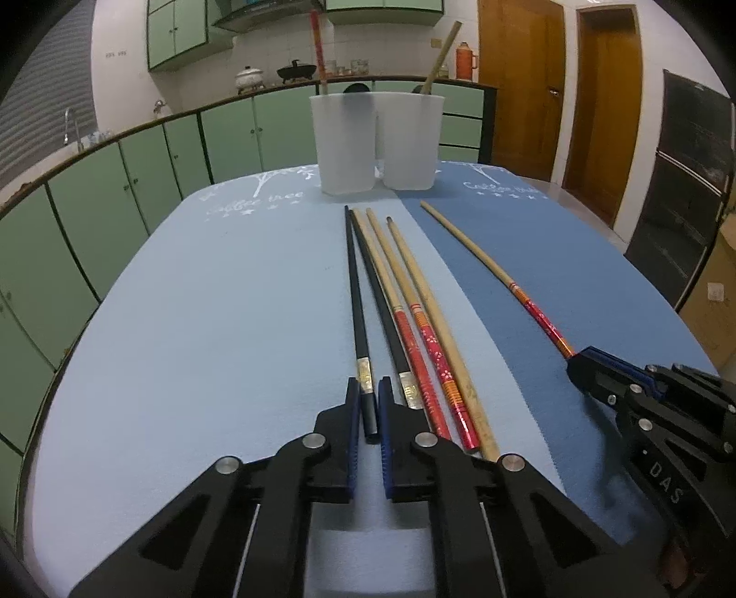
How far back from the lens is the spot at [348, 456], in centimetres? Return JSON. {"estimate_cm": 7.6}
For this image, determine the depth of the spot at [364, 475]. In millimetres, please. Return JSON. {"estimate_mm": 100}
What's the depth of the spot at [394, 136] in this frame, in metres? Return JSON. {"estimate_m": 0.273}
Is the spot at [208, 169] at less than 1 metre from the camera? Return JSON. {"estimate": false}
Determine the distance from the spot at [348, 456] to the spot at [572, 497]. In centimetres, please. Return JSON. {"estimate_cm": 10.3}
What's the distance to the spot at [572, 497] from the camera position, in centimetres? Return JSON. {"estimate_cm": 7.9}
